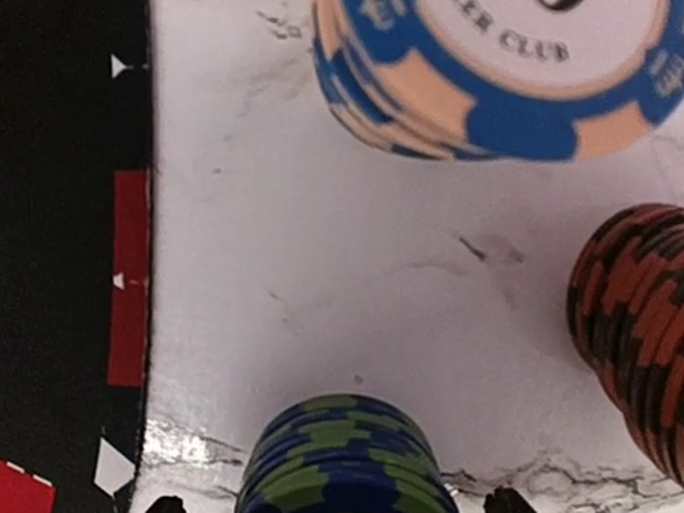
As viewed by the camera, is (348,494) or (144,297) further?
(144,297)

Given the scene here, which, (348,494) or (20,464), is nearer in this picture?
(348,494)

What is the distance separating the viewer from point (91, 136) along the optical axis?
0.103 m

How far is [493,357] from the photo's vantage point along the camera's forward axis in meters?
0.112

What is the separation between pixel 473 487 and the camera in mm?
117

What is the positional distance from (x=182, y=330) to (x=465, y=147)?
0.076m

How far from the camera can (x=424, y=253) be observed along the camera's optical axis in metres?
0.109

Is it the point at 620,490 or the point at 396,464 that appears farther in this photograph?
the point at 620,490

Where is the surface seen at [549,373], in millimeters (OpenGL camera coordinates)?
(44, -25, -113)

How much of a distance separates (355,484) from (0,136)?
0.096 m

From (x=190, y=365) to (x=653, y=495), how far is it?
4.52 inches

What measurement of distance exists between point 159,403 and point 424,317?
0.058 meters

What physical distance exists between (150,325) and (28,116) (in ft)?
0.165

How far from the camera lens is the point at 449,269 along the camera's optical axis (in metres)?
0.110

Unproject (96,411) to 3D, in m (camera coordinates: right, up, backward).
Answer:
(-0.052, -0.034, -0.112)

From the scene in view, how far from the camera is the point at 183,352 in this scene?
112 mm

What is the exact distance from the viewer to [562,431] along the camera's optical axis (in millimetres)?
115

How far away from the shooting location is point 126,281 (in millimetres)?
107

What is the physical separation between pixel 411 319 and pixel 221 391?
41 millimetres

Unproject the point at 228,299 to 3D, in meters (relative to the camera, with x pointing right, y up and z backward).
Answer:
(-0.022, -0.008, -0.110)

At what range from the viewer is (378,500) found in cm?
8.0
